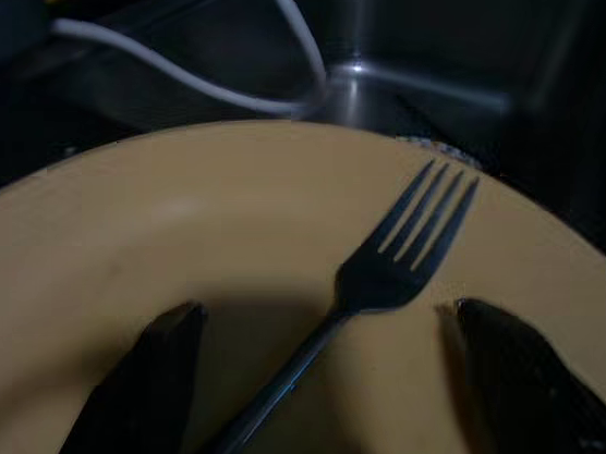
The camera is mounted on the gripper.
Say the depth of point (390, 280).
Roughly 4.8 inches.
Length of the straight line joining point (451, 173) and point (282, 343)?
Around 2.9 inches, point to point.
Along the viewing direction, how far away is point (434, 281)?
Depth: 4.8 inches.
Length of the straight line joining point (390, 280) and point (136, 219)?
Best guess: 3.1 inches.
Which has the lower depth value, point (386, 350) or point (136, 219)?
It's point (386, 350).
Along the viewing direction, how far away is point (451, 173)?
5.4 inches, roughly.
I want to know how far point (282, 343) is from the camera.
Roughly 4.4 inches.
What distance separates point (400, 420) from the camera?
Estimated at 3.9 inches.
